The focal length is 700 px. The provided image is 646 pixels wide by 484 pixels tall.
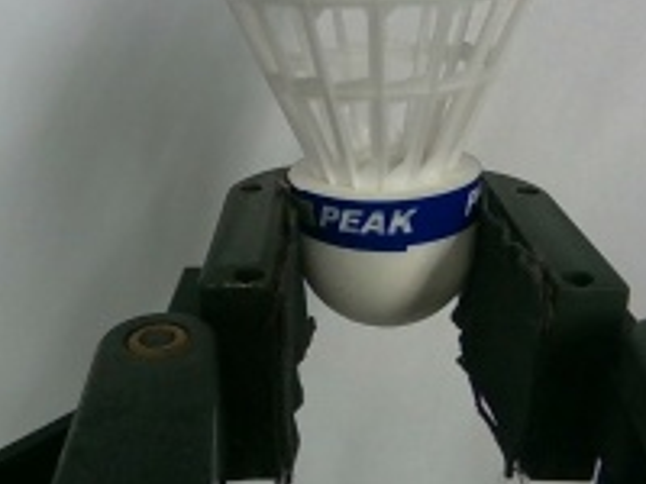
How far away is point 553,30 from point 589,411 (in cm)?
14.6

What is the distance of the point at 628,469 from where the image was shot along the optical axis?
63 millimetres

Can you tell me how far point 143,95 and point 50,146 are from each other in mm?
29

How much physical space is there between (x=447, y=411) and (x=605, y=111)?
0.093 m

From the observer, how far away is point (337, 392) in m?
0.192

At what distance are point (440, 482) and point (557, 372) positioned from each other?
135 millimetres

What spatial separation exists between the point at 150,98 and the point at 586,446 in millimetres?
151

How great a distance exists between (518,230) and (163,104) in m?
0.132

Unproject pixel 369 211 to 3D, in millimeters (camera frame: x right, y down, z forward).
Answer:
(5, -4, 80)

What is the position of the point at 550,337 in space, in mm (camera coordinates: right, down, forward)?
(22, 9, 69)

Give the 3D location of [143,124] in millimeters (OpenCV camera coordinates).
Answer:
(-49, -32, 189)

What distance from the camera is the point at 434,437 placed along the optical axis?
19.3cm

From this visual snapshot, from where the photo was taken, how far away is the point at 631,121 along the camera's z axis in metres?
0.191

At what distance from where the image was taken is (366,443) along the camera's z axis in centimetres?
19.3

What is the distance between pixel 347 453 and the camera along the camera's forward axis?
0.193 meters

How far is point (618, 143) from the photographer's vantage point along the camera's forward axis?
0.627ft

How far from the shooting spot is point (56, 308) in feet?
0.624

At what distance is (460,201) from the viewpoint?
8.3 cm
